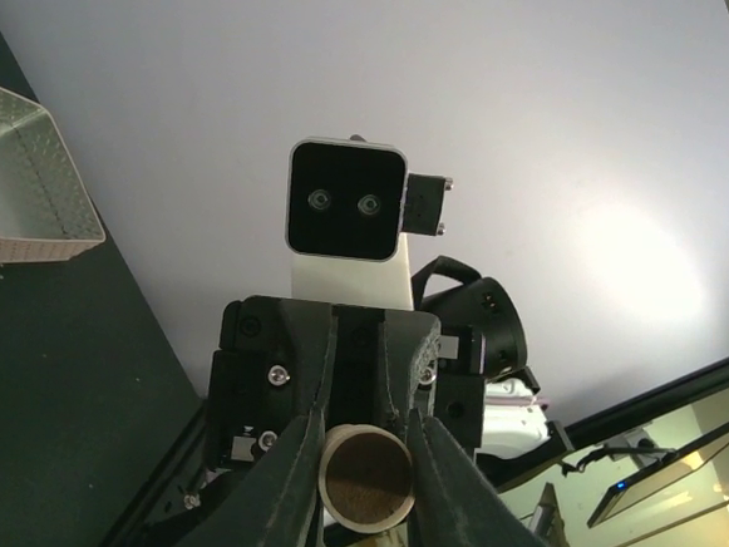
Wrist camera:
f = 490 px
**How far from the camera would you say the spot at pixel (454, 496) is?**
6.2cm

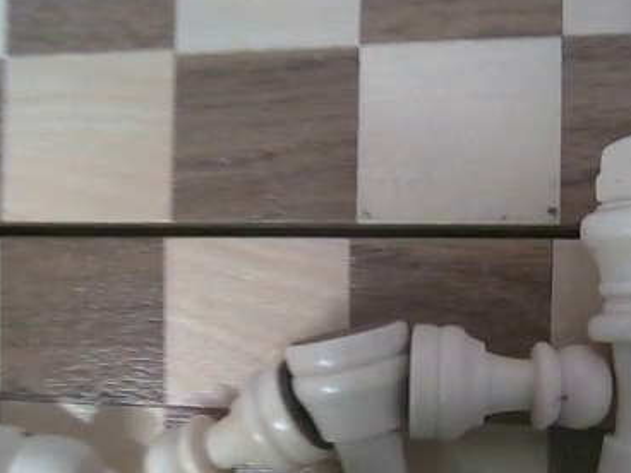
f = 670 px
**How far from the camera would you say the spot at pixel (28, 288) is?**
11.8cm

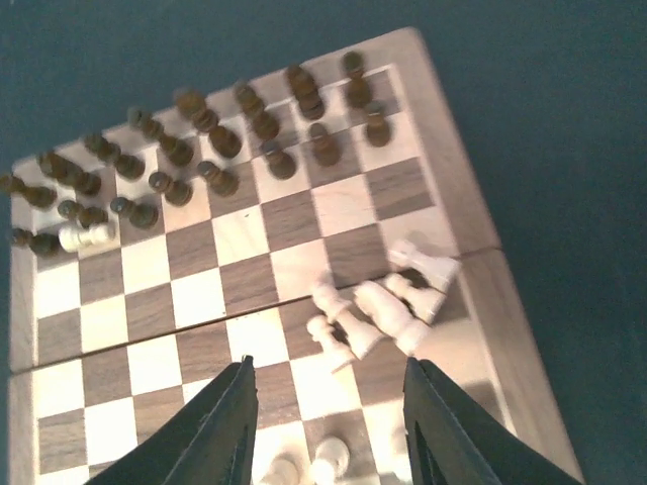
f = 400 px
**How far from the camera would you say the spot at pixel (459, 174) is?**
20.6cm

